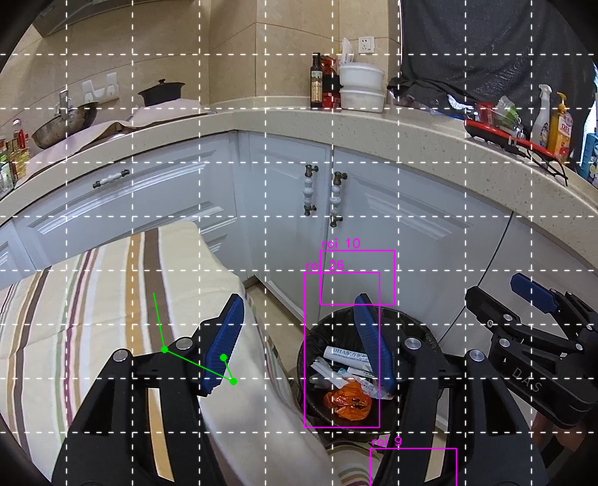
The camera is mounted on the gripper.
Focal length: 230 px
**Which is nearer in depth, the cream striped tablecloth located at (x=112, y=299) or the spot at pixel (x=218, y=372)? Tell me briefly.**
It's the spot at pixel (x=218, y=372).

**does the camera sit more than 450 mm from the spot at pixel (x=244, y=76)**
Yes

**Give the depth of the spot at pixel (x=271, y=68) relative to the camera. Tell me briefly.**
675 mm from the camera.

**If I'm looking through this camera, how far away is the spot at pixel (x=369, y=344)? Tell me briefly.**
Close to 92 mm.

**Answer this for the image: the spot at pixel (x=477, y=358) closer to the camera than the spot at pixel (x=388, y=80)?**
Yes

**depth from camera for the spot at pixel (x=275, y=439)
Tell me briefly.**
The depth is 125 mm.

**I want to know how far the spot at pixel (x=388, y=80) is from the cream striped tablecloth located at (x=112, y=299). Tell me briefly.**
Somewhere around 1078 mm.

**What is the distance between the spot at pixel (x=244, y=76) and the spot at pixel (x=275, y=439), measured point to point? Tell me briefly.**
That's roughly 991 mm.

